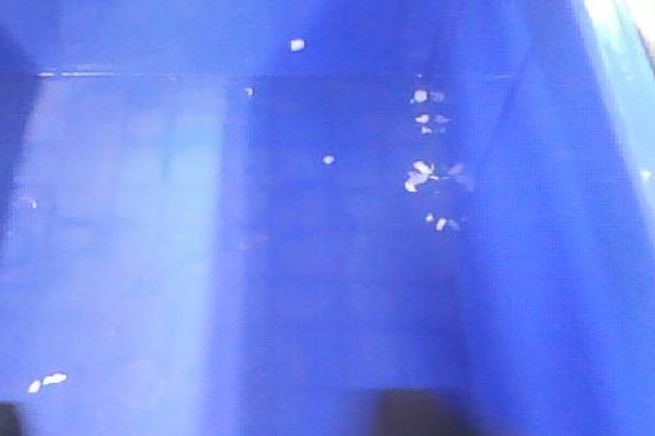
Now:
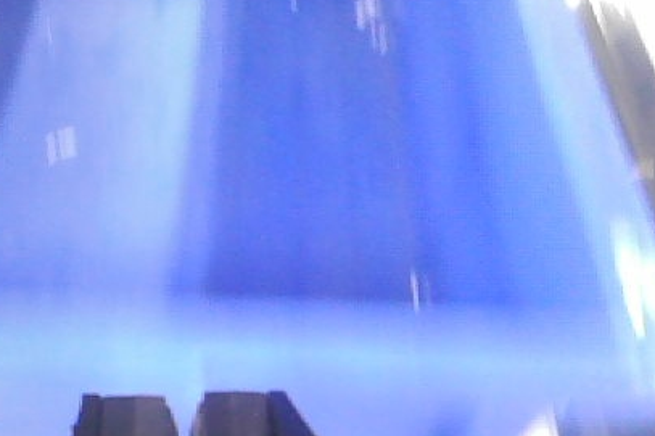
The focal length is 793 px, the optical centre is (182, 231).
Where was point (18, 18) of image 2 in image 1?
[2, 179]
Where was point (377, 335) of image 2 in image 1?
out of view
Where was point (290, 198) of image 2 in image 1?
out of view
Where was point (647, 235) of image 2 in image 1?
out of view
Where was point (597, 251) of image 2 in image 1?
out of view
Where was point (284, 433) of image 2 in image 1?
on the gripper
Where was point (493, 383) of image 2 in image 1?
out of view
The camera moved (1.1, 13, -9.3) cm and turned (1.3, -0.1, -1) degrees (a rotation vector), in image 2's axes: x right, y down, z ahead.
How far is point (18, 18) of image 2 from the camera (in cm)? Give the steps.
In image 1: (2, 179)
Lens distortion: small
Corrected for the turn = (2, 179) rotated by (-1.3, 0.1, 1) degrees = (4, 194)
Disparity in y = 194 − 18 = 176 px
Pixels from centre = 194 − 231 = -37 px
Depth = (focal length × move down − pixels from centre × move ahead) ÷ disparity = (793 × 13 − (-37) × (-9.3)) ÷ 176 = (10309 − 344.1) ÷ 176 = 9964.9 ÷ 176 = 56.6 cm
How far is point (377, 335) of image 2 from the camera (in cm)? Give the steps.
In image 1: out of view, so can't triangulate
Depth by eye ≈ 20.1 cm
